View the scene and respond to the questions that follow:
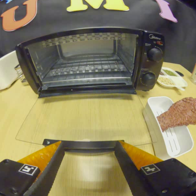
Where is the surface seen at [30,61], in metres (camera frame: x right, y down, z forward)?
(-0.161, -0.103, 0.199)

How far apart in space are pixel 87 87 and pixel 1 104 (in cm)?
36.5

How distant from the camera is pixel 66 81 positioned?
0.920 ft

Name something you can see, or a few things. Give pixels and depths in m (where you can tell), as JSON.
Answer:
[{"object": "toaster oven", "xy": [91, 61], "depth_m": 0.378}, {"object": "glass door", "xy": [84, 119]}, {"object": "white tray", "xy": [174, 141], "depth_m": 0.166}, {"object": "door handle", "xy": [84, 144], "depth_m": 0.143}]

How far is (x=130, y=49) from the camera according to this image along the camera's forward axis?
23.0cm

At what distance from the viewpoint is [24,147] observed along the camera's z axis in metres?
0.17

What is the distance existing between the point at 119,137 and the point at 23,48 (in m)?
0.31

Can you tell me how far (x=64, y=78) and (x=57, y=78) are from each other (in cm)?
2.3

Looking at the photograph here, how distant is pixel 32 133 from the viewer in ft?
0.65

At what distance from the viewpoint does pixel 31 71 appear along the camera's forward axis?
0.22 metres

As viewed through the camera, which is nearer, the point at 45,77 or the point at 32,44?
the point at 32,44

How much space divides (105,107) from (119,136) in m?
0.09

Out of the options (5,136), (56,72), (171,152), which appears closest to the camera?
(171,152)

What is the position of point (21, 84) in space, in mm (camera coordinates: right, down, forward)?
(-343, -75, 374)

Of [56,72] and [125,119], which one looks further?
[56,72]

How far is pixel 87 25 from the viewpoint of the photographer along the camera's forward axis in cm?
43.7

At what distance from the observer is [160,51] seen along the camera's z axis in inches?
6.99

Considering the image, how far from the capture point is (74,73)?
12.58 inches
